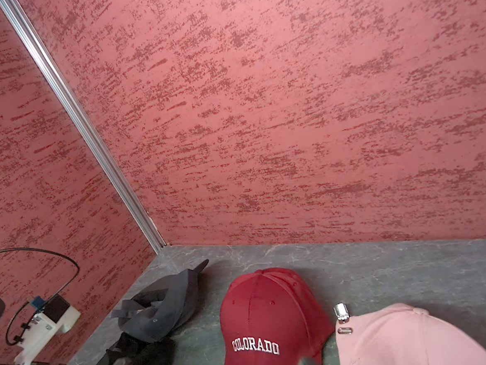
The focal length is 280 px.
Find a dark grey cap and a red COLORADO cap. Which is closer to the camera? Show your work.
Dark grey cap: at (162, 305), depth: about 55.3 cm
Red COLORADO cap: at (278, 328), depth: about 41.8 cm
Depths: 41.8 < 55.3
Closer: red COLORADO cap
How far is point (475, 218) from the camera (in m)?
0.463
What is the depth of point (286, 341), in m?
0.415
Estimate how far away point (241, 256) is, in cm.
74.2
